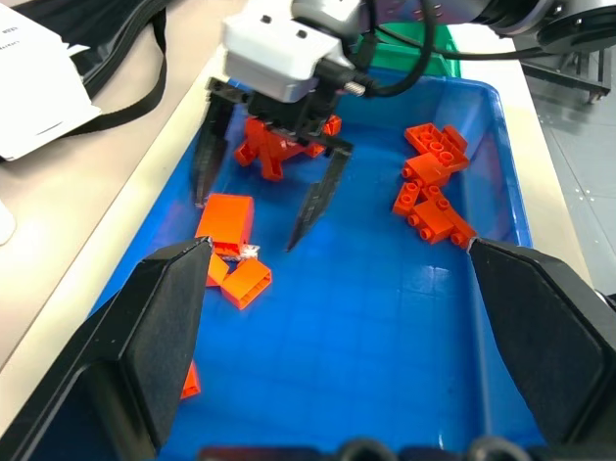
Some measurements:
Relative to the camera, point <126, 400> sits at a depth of 6 cm.
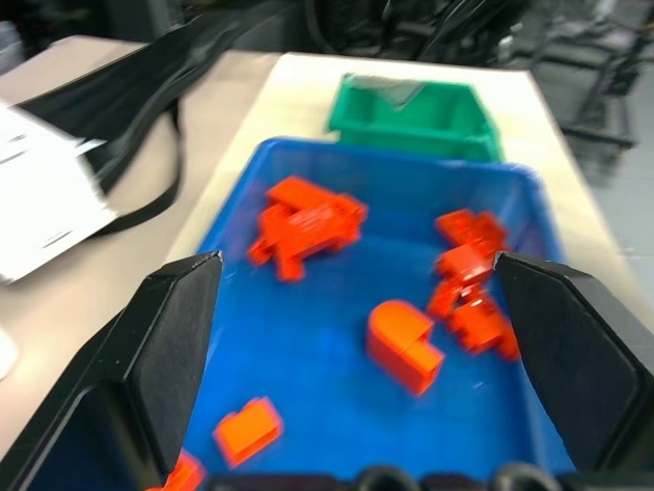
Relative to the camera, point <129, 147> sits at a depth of 41 cm.
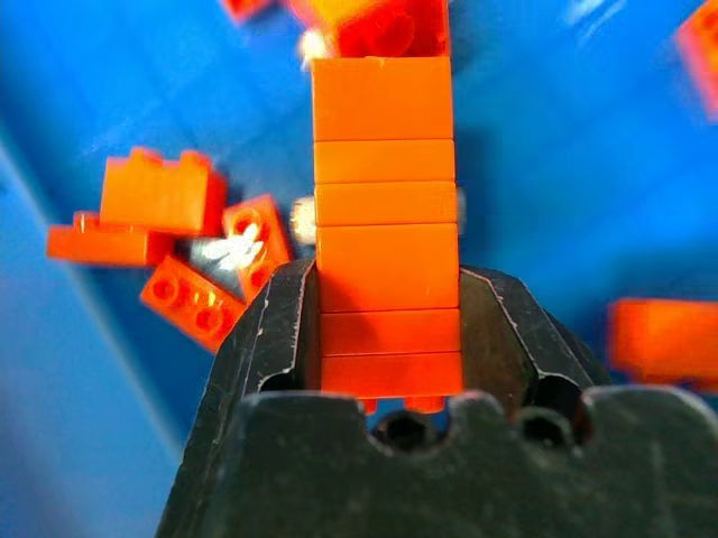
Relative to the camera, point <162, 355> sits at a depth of 13 cm.
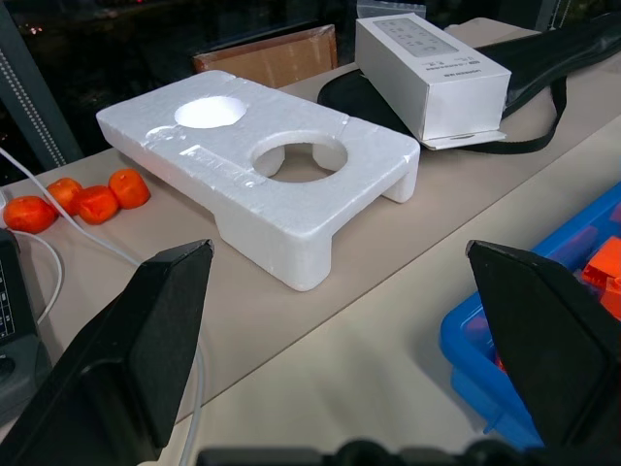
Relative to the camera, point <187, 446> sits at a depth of 21 cm.
